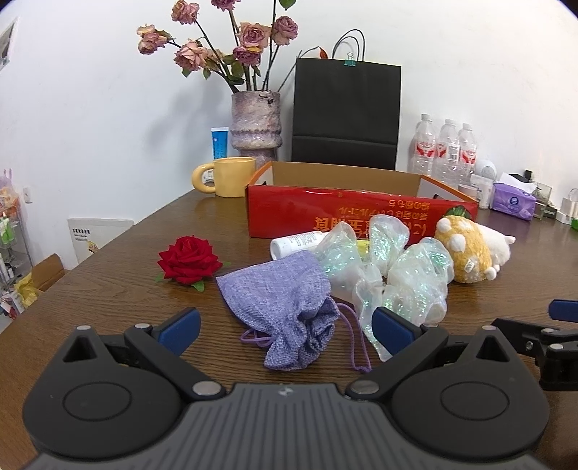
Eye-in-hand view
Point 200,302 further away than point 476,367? yes
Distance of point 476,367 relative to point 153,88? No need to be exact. 96cm
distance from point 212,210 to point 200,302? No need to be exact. 27cm
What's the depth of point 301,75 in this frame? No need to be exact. 55cm
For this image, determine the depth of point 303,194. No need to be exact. 32cm
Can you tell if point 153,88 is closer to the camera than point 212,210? no
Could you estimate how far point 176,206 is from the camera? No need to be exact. 50cm
